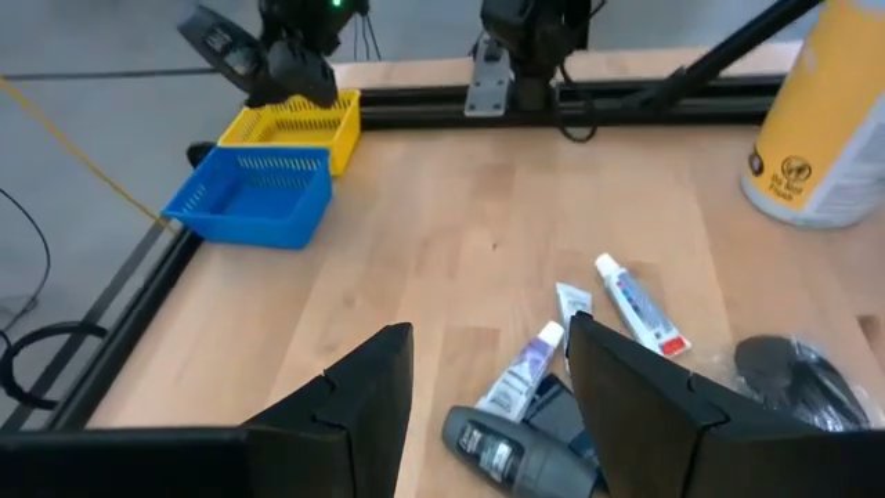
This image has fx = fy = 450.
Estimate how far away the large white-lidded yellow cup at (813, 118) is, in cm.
38.2
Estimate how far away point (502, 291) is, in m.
0.412
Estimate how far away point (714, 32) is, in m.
2.272
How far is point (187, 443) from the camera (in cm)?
3.6
